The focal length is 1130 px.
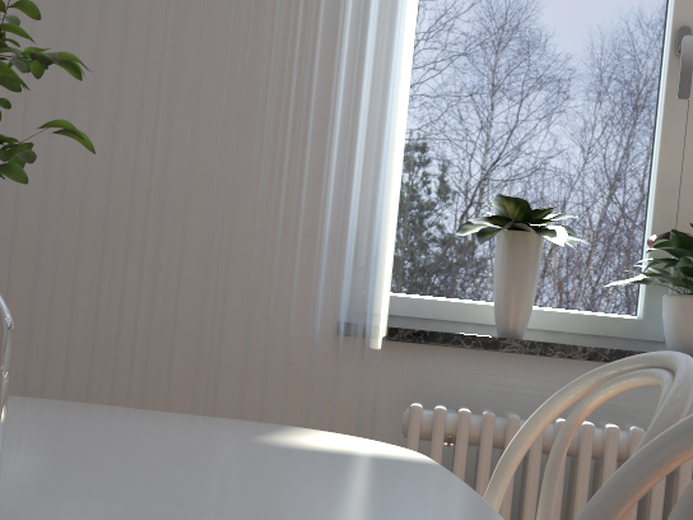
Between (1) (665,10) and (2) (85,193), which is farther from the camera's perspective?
(1) (665,10)

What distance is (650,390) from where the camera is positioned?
2463 mm

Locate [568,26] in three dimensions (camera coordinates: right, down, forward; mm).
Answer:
(538, -564, 2797)

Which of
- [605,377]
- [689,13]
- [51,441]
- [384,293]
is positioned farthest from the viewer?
[689,13]

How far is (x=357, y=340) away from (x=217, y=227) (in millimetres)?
396

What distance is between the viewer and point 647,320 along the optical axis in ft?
8.82

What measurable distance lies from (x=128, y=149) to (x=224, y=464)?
63.5 inches

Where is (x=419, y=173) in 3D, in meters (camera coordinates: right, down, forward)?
(0.18, -0.21, 2.80)

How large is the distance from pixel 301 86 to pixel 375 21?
0.69 feet

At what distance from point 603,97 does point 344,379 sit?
3.16 ft

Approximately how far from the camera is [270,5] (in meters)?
2.54

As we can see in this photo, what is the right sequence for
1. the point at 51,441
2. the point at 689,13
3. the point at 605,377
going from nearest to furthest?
the point at 51,441, the point at 605,377, the point at 689,13

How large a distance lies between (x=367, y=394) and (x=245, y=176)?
55cm

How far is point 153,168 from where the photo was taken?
2528mm

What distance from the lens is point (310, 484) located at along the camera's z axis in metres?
0.95

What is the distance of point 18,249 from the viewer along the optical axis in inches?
99.3

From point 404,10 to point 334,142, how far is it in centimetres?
32

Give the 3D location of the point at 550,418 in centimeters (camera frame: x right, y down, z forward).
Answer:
(24, 19, 131)

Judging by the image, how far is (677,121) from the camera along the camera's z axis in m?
2.72

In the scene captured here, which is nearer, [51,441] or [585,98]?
[51,441]

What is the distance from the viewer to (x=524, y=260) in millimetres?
2501

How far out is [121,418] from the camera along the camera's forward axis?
1.39m

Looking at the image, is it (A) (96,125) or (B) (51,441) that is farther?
(A) (96,125)
